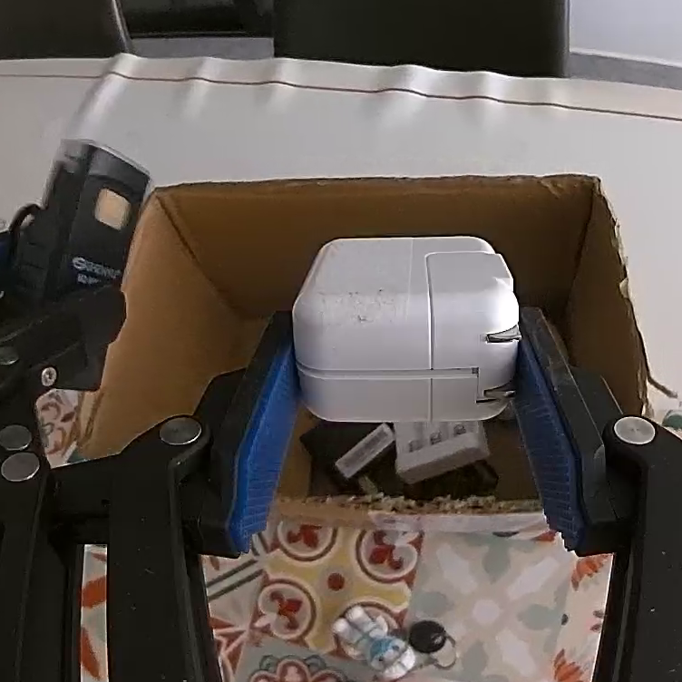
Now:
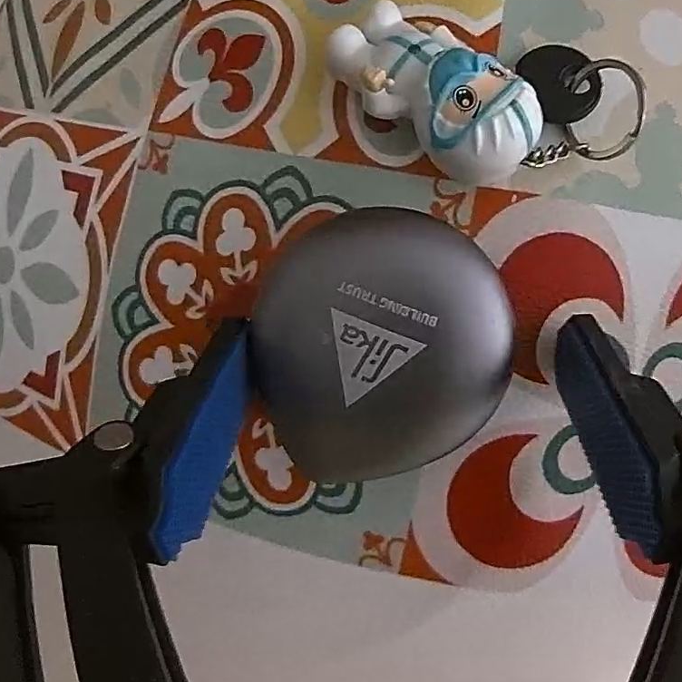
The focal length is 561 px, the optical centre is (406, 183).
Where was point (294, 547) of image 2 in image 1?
out of view
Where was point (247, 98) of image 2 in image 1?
[295, 625]
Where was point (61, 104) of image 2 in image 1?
hidden
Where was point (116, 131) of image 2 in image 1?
[232, 624]
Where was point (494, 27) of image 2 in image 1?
[403, 610]
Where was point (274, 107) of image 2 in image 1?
[308, 631]
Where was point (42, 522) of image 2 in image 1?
on the gripper
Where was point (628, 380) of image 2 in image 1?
on the gripper
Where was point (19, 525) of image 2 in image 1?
on the gripper
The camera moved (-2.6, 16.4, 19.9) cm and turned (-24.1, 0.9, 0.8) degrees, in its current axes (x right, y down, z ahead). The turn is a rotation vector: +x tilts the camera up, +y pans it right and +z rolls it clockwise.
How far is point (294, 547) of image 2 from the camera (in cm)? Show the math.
Same point in image 1: out of view, so can't triangulate
Depth: about 11.7 cm
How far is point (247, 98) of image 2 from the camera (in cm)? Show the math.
Same point in image 1: (295, 625)
Lens distortion: too large to triangulate
Depth: about 14.4 cm
